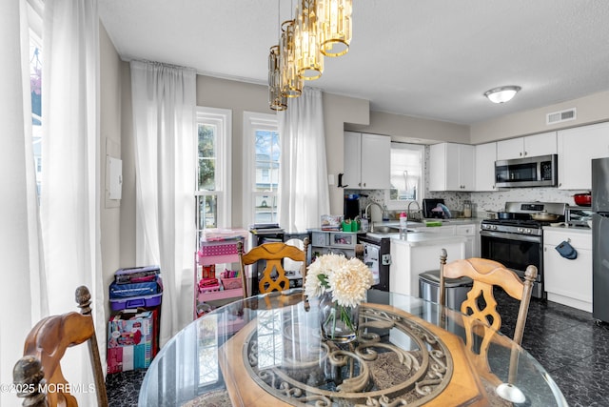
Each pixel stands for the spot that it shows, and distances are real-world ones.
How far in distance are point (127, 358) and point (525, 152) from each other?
5.52m

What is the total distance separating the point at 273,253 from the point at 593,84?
13.2 ft

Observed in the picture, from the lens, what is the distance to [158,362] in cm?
109

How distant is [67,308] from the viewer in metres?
1.48

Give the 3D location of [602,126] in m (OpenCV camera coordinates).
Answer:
(3.66, -0.94, 3.55)

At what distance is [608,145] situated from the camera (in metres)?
3.49

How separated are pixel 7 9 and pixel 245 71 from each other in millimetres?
2151

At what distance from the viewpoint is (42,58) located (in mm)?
1398

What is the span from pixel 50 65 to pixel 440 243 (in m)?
2.93

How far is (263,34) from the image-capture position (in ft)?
7.54

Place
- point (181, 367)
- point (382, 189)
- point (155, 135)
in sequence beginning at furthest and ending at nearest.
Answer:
point (382, 189) → point (155, 135) → point (181, 367)

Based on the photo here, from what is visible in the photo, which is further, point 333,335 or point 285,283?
point 285,283

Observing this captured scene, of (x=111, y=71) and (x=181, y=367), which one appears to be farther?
(x=111, y=71)

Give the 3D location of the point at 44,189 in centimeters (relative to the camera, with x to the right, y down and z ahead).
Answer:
(-127, -7, 141)

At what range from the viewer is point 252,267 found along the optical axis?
2582 mm

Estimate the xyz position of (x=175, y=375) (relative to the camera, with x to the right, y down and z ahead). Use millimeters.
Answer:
(-474, 630, 1064)

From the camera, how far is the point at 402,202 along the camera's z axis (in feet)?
16.5

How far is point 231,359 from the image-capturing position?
1062 millimetres

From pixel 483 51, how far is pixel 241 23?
208 cm

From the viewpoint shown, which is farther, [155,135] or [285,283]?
[155,135]

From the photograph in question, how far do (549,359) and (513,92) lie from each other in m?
2.70

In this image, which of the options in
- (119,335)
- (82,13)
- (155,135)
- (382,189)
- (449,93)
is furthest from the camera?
(382,189)

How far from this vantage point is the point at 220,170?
3.15 m
